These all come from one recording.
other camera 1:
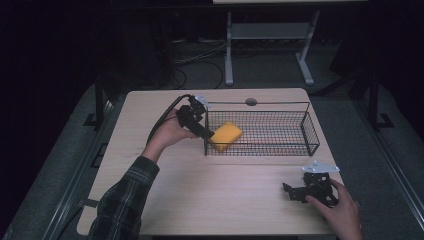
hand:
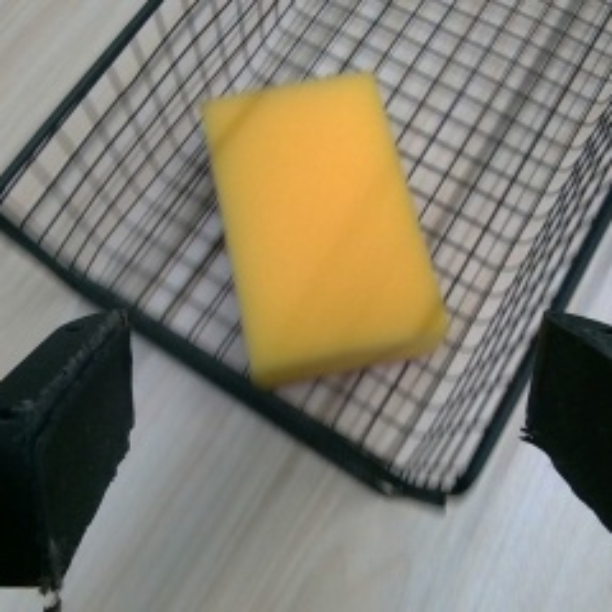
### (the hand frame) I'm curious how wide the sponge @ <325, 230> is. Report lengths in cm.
6.7 centimetres

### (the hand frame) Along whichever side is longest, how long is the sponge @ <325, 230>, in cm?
10.9 centimetres

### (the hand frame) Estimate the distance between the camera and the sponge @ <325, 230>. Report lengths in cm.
19.1 centimetres

